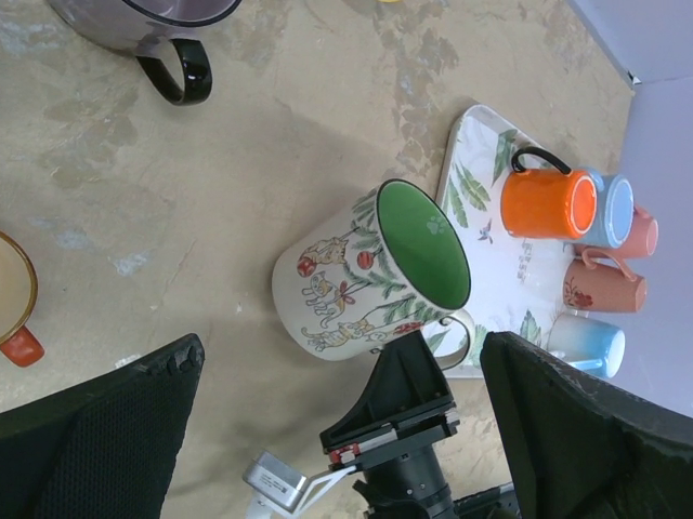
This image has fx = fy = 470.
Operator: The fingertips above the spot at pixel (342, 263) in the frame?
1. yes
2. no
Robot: 2
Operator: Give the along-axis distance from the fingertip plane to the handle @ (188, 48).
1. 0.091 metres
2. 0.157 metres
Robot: 2
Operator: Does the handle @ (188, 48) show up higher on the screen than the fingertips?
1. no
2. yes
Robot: 2
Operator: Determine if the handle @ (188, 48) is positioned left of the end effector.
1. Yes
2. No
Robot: 1
